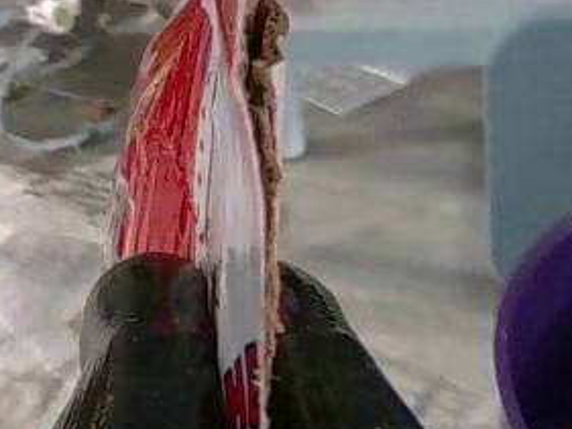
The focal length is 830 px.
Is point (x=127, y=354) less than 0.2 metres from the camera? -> Yes.
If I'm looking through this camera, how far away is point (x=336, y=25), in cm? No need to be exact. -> It's about 93 centimetres away.
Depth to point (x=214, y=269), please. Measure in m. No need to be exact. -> It's about 0.08 metres away.
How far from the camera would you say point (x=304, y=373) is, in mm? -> 69 millimetres.
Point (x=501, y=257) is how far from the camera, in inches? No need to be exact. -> About 23 inches.
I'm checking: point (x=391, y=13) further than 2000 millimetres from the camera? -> No.
